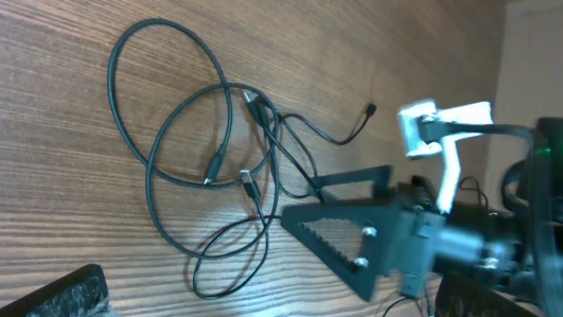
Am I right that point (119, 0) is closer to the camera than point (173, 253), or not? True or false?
True
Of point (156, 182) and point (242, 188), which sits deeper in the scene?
Point (242, 188)
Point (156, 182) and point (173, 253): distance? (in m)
About 0.065 meters
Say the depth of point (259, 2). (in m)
About 0.342 meters
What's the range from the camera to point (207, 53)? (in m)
About 0.308 meters
